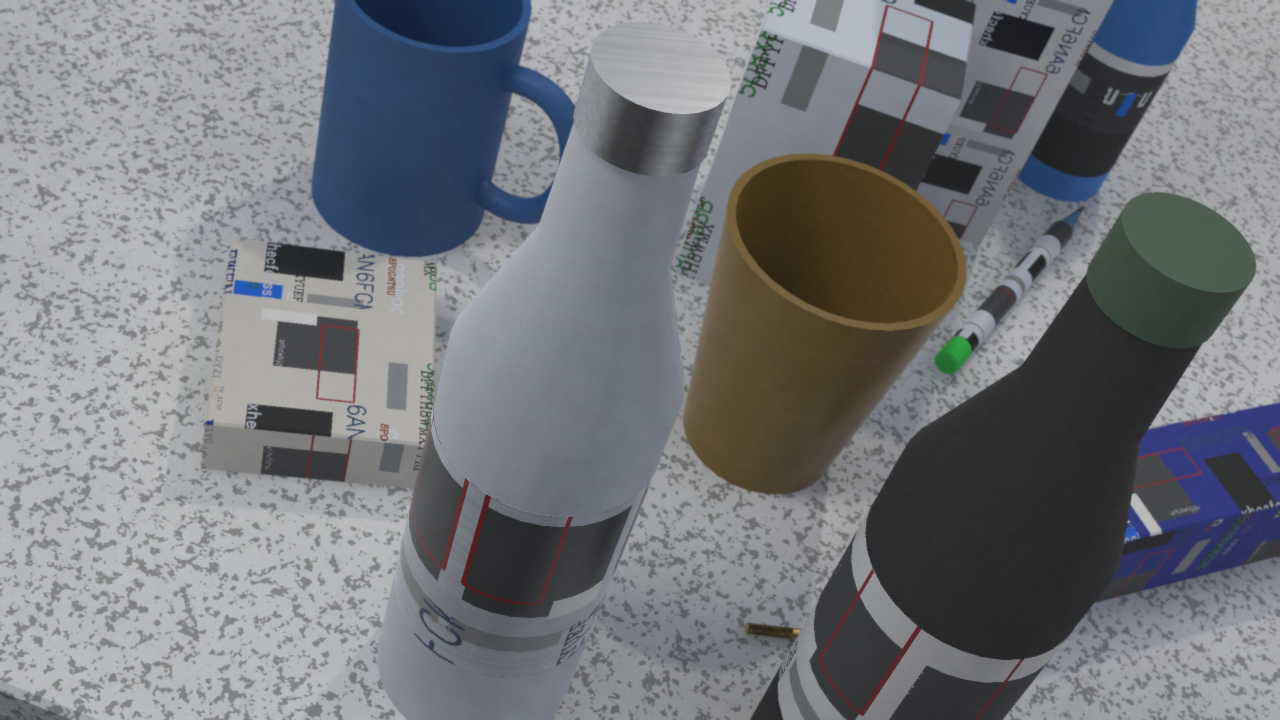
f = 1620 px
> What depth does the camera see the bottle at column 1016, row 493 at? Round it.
37 cm
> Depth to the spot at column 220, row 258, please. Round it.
59 cm
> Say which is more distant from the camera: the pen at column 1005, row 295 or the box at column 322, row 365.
the pen
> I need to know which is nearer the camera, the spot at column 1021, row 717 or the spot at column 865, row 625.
the spot at column 865, row 625
